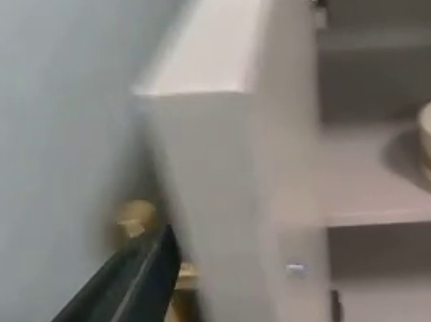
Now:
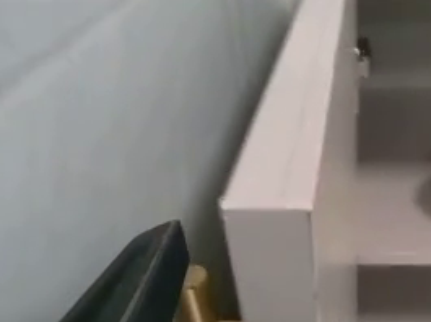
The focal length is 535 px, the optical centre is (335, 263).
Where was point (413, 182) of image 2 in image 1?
[379, 142]
